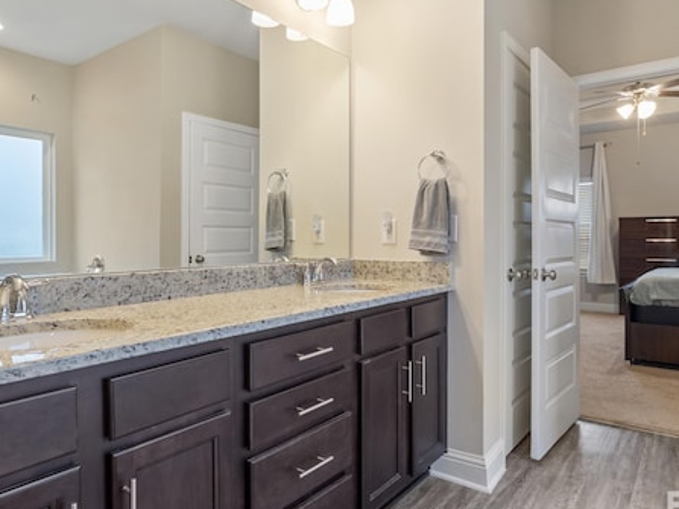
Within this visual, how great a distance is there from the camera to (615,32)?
3.12m

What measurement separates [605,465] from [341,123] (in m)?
2.15

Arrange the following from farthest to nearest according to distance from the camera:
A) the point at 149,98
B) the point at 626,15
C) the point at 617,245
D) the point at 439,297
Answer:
1. the point at 617,245
2. the point at 626,15
3. the point at 439,297
4. the point at 149,98

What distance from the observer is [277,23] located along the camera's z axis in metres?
2.29

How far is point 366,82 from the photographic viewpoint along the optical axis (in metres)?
2.65

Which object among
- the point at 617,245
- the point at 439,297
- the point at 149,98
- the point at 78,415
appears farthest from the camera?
the point at 617,245

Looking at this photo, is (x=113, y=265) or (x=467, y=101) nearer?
(x=113, y=265)

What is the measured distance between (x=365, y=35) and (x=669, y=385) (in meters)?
3.40

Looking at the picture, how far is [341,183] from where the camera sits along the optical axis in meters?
2.68

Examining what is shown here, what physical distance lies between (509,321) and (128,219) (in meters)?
1.89

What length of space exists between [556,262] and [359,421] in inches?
61.5

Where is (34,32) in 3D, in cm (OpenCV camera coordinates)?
(-94, -68, 149)

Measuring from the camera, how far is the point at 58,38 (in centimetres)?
155

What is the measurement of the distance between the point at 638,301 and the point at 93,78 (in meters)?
4.61

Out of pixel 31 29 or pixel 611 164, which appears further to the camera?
pixel 611 164

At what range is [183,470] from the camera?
3.90ft

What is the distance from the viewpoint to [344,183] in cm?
268

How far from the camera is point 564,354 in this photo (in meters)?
2.93

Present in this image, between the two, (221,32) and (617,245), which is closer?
(221,32)

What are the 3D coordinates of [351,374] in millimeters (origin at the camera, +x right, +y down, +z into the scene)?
(38, 415, 1771)

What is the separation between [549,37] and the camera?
324cm

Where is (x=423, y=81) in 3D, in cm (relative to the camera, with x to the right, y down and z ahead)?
(40, -83, 246)

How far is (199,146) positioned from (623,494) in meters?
2.35
